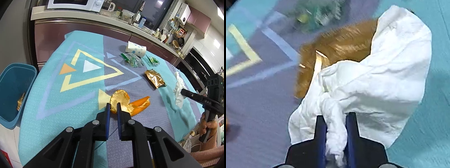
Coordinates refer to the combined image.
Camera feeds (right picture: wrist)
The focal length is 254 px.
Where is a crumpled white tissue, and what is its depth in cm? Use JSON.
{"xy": [381, 76], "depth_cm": 11.7}
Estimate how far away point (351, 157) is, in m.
0.09
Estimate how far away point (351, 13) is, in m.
0.27
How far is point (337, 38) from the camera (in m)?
0.22
